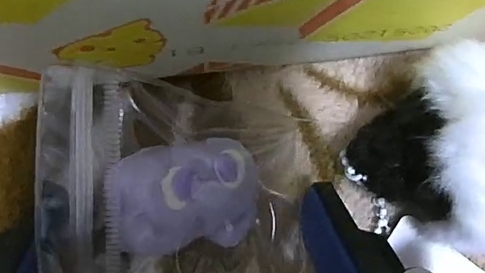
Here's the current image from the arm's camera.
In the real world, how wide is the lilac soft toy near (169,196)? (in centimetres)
Approximately 2.5 centimetres.

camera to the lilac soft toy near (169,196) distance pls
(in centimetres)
Somewhere near 10.7 centimetres.

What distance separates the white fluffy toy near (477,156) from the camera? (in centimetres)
The white fluffy toy near (477,156) sits about 8.2 centimetres away.

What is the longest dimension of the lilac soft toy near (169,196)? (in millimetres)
38 millimetres end to end.

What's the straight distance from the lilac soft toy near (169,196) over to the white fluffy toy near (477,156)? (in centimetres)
Best guess: 7.2 centimetres.

